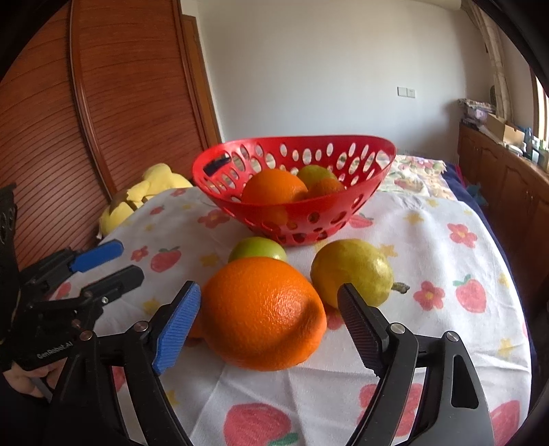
Question: Which one is less deep in the scene, pixel <311, 377> or pixel <387, 131>?
Answer: Should be pixel <311, 377>.

Question: Give me the range from the camera to the large orange at <262, 313>.
Answer: Approximately 11 centimetres.

Question: how far away is pixel <212, 134> from the large orange at <262, 313>
Answer: About 230 centimetres.

Question: Between pixel <212, 134> and pixel <322, 194>, which is nearer the lens?
Answer: Pixel <322, 194> is closer.

Question: From this vantage point, how far off is pixel <293, 304>?
Answer: I'd estimate 11 centimetres.

Question: Is the separation between pixel <308, 351> and the camera under 16 centimetres?
Answer: Yes.

Question: How much distance separates the camera from pixel <352, 363>?
Answer: That's 13 centimetres.

